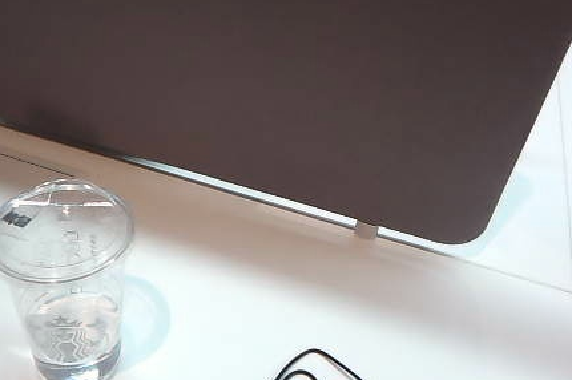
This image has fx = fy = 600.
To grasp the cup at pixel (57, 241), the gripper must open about 3.0 inches.
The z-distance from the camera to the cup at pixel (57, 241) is 15.2 inches.
